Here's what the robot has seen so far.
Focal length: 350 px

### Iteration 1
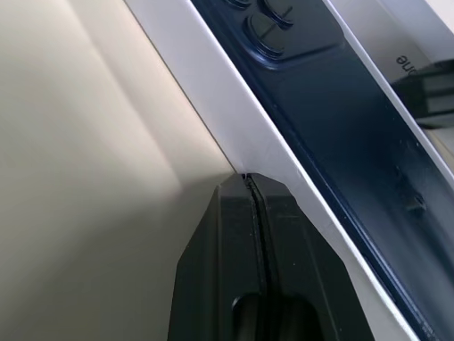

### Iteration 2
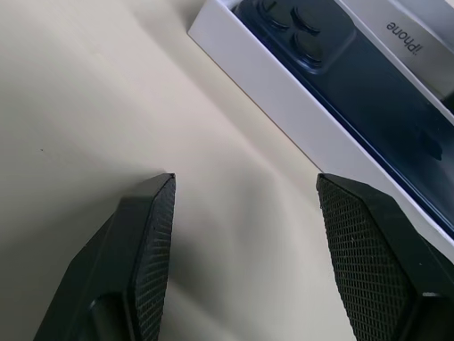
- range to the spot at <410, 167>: 12.9 cm
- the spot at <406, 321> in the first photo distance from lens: 9.0 cm
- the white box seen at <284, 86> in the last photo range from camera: 12.2 cm
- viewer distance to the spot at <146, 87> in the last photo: 11.5 cm
